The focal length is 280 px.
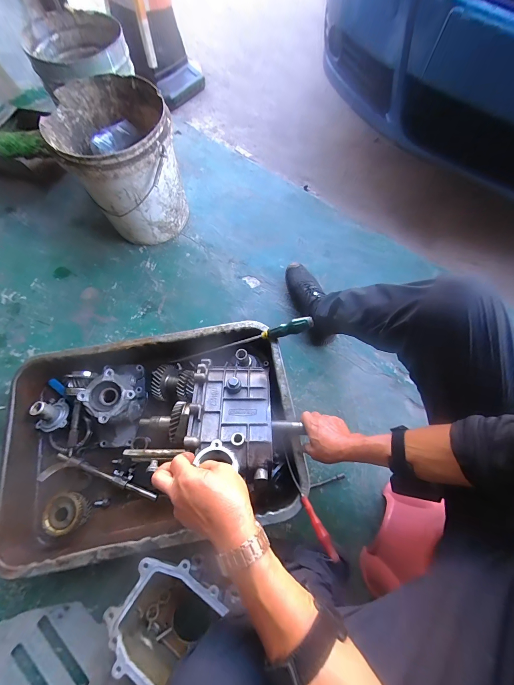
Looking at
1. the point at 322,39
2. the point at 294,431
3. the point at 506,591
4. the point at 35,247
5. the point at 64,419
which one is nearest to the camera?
the point at 506,591

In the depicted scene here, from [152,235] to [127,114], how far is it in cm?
30.7

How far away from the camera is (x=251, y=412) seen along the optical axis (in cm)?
55.4

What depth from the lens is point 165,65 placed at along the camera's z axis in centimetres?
118.2

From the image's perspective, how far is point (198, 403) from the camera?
55.4 centimetres

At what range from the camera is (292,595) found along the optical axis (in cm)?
26.7

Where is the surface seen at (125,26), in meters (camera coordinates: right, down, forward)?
(-0.508, -1.219, 1.086)

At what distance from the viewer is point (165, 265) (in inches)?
34.80

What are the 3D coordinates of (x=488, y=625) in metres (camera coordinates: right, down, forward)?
(0.237, 0.289, 0.288)

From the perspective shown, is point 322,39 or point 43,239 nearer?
point 43,239

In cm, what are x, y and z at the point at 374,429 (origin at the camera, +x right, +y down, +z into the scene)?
(29.9, 22.2, 71.6)

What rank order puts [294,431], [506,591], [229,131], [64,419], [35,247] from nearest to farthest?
[506,591]
[294,431]
[64,419]
[35,247]
[229,131]

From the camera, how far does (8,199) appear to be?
90.6 centimetres

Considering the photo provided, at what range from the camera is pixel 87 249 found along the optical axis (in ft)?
2.805

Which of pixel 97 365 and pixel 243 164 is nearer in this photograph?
pixel 97 365

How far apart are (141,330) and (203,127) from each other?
0.980 meters

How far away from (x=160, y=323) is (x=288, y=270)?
40.0 cm

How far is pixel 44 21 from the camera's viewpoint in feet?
2.437

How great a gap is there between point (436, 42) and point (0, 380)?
136.1cm

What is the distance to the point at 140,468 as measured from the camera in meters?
0.683

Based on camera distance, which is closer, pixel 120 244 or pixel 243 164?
pixel 120 244

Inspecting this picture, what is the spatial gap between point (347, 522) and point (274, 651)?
44.7 centimetres

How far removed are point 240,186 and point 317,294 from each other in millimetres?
535
